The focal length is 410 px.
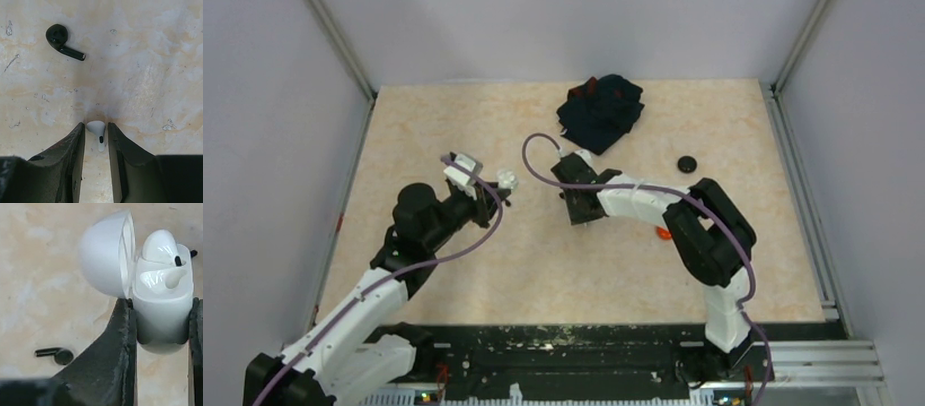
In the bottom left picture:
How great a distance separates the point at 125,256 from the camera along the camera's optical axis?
0.140m

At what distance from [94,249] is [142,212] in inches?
11.07

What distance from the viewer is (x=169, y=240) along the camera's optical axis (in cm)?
14.7

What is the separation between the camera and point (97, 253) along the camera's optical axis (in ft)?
0.461

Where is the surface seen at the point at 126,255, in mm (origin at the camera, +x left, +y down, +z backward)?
(-9, -17, -141)

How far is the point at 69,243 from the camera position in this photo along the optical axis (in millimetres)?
400

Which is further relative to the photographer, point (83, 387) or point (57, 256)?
point (57, 256)

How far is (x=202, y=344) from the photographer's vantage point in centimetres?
10.3

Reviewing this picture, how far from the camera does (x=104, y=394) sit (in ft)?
0.246

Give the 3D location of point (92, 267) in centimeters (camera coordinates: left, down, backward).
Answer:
(0.3, -1.3, -14.3)

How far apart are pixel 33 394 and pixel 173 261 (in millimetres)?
109

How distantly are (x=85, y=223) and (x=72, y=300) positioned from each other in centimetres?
8.5

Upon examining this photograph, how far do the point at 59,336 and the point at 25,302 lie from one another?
45 millimetres

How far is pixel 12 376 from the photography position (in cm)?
35.1

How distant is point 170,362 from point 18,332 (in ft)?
0.430

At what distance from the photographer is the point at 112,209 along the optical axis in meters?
0.413

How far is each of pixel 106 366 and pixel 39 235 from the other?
33.1 centimetres

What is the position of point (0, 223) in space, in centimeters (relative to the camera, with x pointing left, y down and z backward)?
(9.9, -8.1, -41.6)

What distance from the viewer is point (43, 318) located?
0.370 meters
